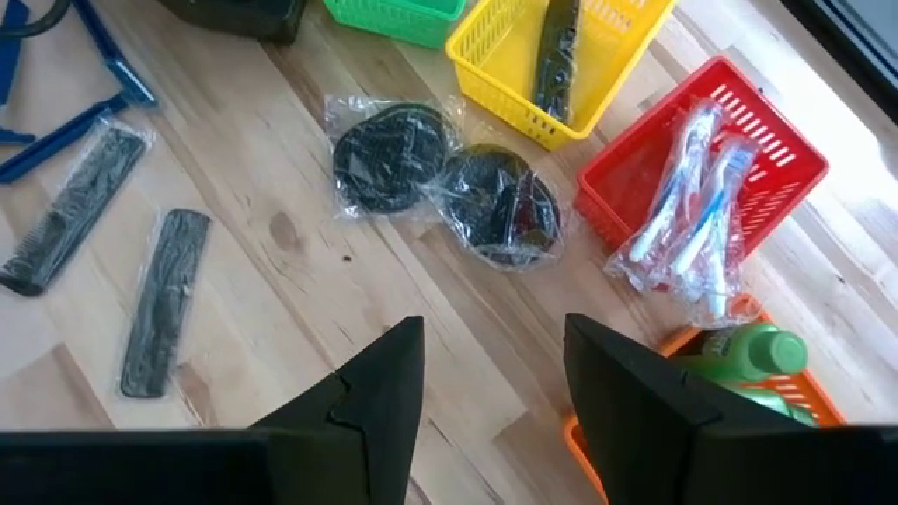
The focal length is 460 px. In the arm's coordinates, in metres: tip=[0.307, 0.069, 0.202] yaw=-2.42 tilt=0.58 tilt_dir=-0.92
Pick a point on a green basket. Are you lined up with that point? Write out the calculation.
Green basket: pixel (416, 21)
Spot straight below the gripper: (458, 347)
Error right in the image ≈ -0.032 m
Error up in the image ≈ 0.227 m
Image right, in the arm's axes = (cos(yaw), sin(yaw)) = (cos(-2.42), sin(-2.42)) = (-0.751, -0.661)
Image up, in the arm's axes = (-sin(yaw), cos(yaw)) = (0.661, -0.751)
Move = error right × image right + error up × image up = -0.032 × (-0.751, -0.661) + 0.227 × (0.661, -0.751) = (0.174, -0.149) m
Goal = tip + move = (0.307, 0.069) + (0.174, -0.149) = (0.481, -0.080) m
Length of the move = √(0.174² + (-0.149)²) = 0.229 m
Lined up (within 0.02 m)? 0.229 ≥ 0.02, so no
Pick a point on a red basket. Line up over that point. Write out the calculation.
Red basket: pixel (619, 180)
Spot straight below the gripper: (458, 347)
Error right in the image ≈ 0.126 m
Error up in the image ≈ 0.129 m
Image right, in the arm's axes = (cos(yaw), sin(yaw)) = (cos(-2.42), sin(-2.42)) = (-0.751, -0.661)
Image up, in the arm's axes = (-sin(yaw), cos(yaw)) = (0.661, -0.751)
Move = error right × image right + error up × image up = 0.126 × (-0.751, -0.661) + 0.129 × (0.661, -0.751) = (-0.009, -0.180) m
Goal = tip + move = (0.307, 0.069) + (-0.009, -0.180) = (0.298, -0.111) m
Length of the move = √((-0.009)² + (-0.180)²) = 0.180 m
Lined up already (within 0.02 m)? 0.180 ≥ 0.02, so no
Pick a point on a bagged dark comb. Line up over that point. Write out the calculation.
Bagged dark comb: pixel (51, 243)
Spot straight below the gripper: (458, 347)
Error right in the image ≈ -0.277 m
Error up in the image ≈ 0.068 m
Image right, in the arm's axes = (cos(yaw), sin(yaw)) = (cos(-2.42), sin(-2.42)) = (-0.751, -0.661)
Image up, in the arm's axes = (-sin(yaw), cos(yaw)) = (0.661, -0.751)
Move = error right × image right + error up × image up = -0.277 × (-0.751, -0.661) + 0.068 × (0.661, -0.751) = (0.253, 0.132) m
Goal = tip + move = (0.307, 0.069) + (0.253, 0.132) = (0.560, 0.201) m
Length of the move = √(0.253² + 0.132²) = 0.285 m
Lined up already (within 0.02 m)? 0.285 ≥ 0.02, so no
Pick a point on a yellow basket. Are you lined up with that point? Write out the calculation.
Yellow basket: pixel (494, 41)
Spot straight below the gripper: (458, 347)
Error right in the image ≈ 0.029 m
Error up in the image ≈ 0.237 m
Image right, in the arm's axes = (cos(yaw), sin(yaw)) = (cos(-2.42), sin(-2.42)) = (-0.751, -0.661)
Image up, in the arm's axes = (-sin(yaw), cos(yaw)) = (0.661, -0.751)
Move = error right × image right + error up × image up = 0.029 × (-0.751, -0.661) + 0.237 × (0.661, -0.751) = (0.135, -0.197) m
Goal = tip + move = (0.307, 0.069) + (0.135, -0.197) = (0.442, -0.128) m
Length of the move = √(0.135² + (-0.197)²) = 0.239 m
Lined up (within 0.02 m)? 0.239 ≥ 0.02, so no
